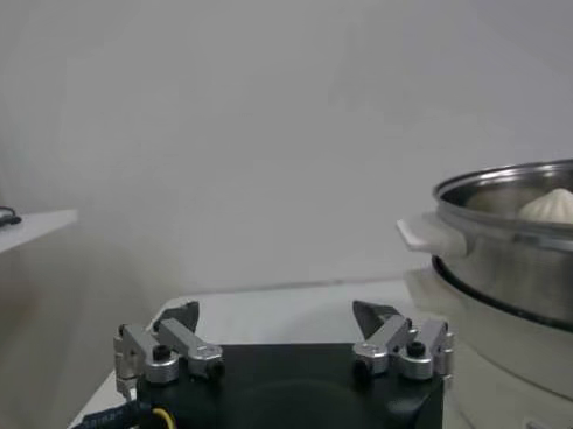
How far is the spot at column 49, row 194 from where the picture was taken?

73.6 cm

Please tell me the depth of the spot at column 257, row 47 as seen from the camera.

65.2 cm

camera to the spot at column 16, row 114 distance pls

70.5 cm

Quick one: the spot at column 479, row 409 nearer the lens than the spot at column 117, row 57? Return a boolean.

true

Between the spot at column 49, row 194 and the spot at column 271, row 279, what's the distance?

47.8 cm

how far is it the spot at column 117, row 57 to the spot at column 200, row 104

17.4 cm

